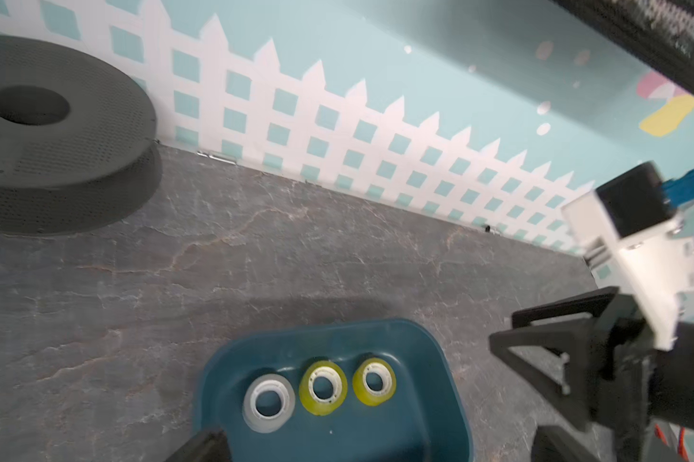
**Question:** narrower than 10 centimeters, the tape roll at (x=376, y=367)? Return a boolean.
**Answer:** true

